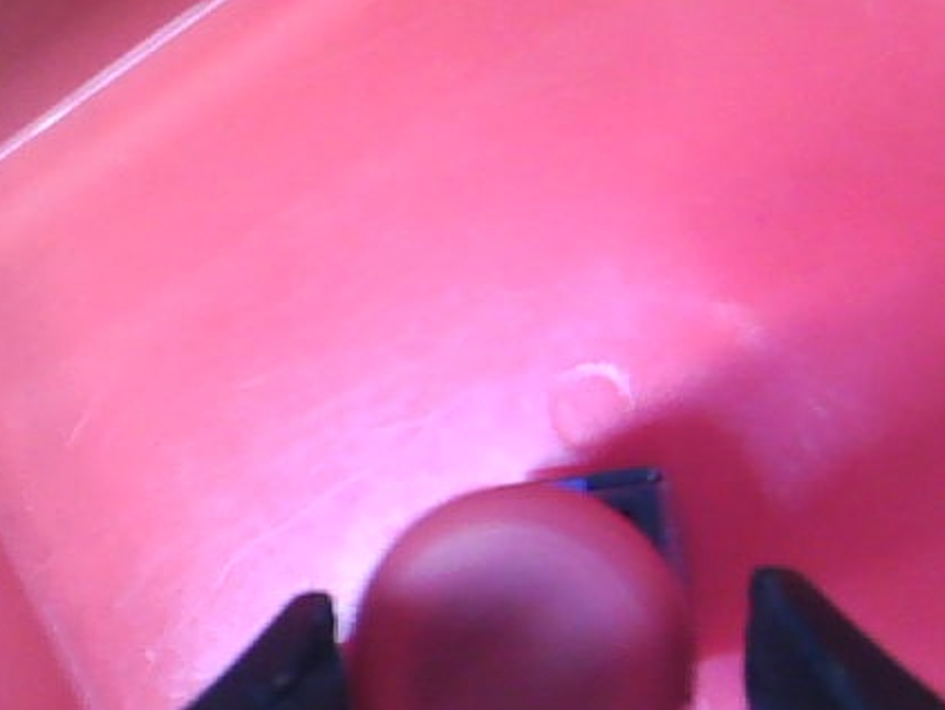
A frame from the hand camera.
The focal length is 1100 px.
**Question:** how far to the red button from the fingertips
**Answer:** 0.3 cm

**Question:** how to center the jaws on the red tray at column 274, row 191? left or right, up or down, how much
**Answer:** left 5.4 cm / up 2.8 cm

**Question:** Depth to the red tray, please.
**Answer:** 21.2 cm

